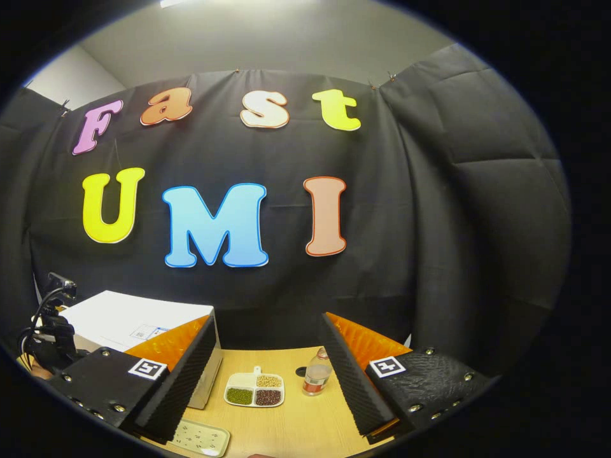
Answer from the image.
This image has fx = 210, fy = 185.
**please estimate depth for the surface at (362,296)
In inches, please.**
28.2 in

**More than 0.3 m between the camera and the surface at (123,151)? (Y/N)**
Y

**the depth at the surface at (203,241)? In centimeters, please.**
59.4 cm

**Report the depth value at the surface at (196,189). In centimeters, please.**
59.0 cm

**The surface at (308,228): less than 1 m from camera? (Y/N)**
Y

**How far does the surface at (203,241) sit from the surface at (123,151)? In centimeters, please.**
55.6 cm

